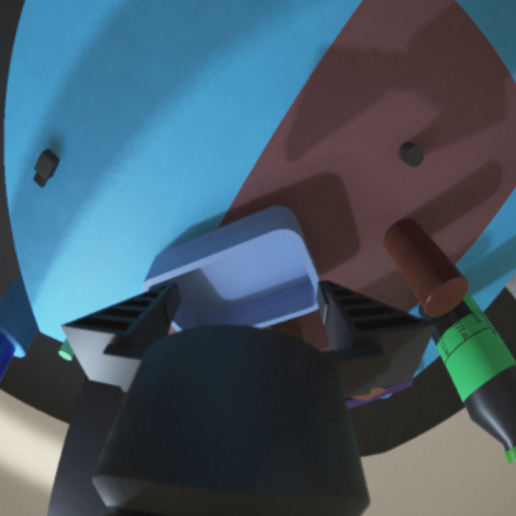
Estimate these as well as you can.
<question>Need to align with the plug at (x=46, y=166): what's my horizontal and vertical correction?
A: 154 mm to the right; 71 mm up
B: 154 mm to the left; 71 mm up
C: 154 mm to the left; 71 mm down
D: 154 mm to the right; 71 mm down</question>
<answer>B: 154 mm to the left; 71 mm up</answer>
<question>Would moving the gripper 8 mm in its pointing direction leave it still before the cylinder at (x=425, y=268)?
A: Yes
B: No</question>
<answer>A: Yes</answer>
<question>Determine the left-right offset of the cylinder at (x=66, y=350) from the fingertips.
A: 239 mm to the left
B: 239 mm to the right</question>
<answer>A: 239 mm to the left</answer>
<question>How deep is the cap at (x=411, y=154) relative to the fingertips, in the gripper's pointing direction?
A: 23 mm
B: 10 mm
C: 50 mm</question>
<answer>C: 50 mm</answer>
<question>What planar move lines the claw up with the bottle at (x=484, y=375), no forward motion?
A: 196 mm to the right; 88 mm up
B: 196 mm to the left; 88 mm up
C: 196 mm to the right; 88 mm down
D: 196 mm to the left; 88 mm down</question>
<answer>C: 196 mm to the right; 88 mm down</answer>
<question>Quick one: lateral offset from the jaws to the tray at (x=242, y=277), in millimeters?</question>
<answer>8 mm to the left</answer>
